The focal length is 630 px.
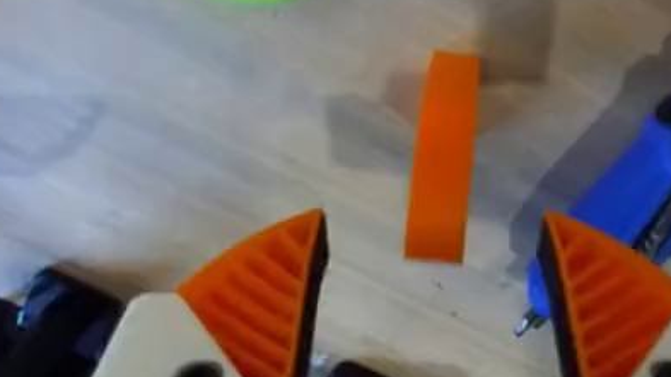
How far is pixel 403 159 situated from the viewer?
0.292 meters

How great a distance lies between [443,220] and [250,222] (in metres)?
0.146

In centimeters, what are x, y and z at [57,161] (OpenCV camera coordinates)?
(-13.4, -1.3, 32.6)

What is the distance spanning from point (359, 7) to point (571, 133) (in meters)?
0.107

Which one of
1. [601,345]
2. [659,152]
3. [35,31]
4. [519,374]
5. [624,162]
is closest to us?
[601,345]

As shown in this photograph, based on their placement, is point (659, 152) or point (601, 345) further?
point (659, 152)

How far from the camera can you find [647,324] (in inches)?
4.75

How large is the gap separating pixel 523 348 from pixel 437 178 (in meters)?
0.179

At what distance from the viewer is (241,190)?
31.6cm

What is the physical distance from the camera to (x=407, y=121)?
0.925ft

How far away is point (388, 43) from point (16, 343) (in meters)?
0.247

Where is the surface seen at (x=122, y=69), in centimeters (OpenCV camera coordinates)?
(-9.2, -5.2, 29.3)

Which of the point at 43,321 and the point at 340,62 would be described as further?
the point at 43,321

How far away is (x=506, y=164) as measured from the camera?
0.284m

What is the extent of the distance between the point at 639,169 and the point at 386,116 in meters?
0.111

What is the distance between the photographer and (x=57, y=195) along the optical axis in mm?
337

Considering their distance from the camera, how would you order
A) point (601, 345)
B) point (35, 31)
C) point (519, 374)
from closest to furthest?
point (601, 345) → point (35, 31) → point (519, 374)

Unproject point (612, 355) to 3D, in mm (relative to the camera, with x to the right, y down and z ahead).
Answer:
(55, 34, 118)

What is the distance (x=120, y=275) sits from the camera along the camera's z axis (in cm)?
36.0

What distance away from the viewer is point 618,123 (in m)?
0.264

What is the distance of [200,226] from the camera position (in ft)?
1.093

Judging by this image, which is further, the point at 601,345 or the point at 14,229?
the point at 14,229

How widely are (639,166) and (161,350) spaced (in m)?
0.198
